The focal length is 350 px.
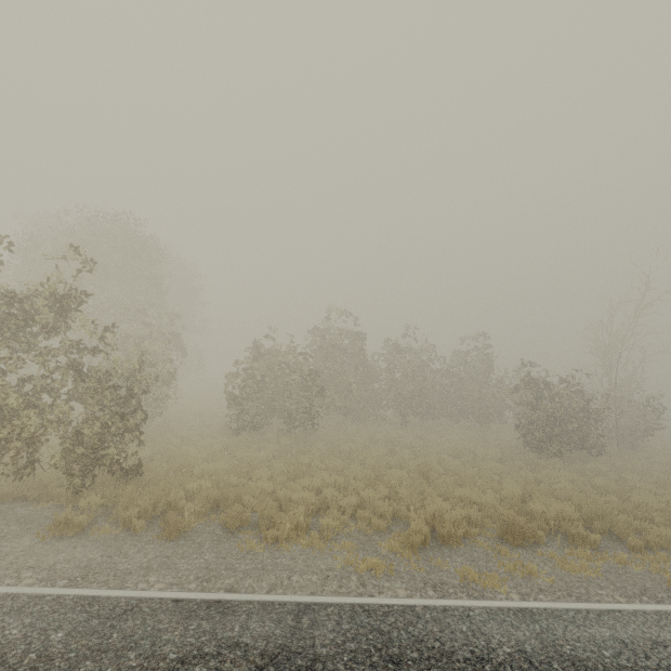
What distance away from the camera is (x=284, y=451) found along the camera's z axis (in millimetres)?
14030

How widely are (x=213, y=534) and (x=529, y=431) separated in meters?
17.8

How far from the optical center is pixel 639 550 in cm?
809

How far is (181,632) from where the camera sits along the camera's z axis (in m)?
4.35

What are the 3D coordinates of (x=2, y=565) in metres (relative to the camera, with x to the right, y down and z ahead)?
(-5.55, 3.86, 5.73)

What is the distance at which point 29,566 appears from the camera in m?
5.76

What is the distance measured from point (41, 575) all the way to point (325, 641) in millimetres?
4765

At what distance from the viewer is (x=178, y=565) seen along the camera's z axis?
6.12m

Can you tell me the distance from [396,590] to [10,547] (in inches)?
276

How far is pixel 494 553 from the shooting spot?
7479 mm

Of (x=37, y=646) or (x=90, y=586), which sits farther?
(x=90, y=586)

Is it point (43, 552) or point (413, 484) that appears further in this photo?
point (413, 484)

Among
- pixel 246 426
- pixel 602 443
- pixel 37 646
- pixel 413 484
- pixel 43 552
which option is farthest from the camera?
pixel 602 443

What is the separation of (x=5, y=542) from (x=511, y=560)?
9685 mm

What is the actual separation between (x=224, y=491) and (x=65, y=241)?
19516 mm

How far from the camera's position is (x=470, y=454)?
55.5 feet

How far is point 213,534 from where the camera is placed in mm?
7348

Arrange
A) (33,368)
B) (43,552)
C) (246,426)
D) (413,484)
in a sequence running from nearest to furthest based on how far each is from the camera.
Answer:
(43,552), (413,484), (246,426), (33,368)

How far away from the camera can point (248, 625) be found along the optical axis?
4586mm

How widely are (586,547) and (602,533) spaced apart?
4.53ft

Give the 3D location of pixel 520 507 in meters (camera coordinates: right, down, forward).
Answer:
(5.25, 4.93, 9.85)

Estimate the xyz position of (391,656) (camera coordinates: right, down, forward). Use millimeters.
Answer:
(683, 3958, 4229)

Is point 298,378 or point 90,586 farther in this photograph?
point 298,378
